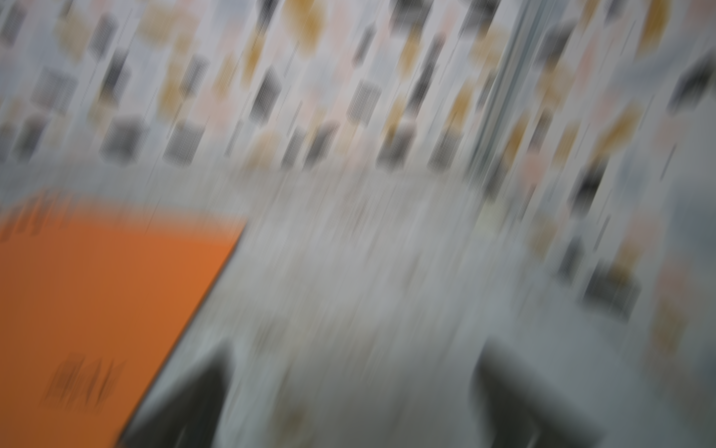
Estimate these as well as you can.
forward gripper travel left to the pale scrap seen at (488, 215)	0.240 meters
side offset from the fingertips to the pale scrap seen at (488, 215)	Right 0.186 meters
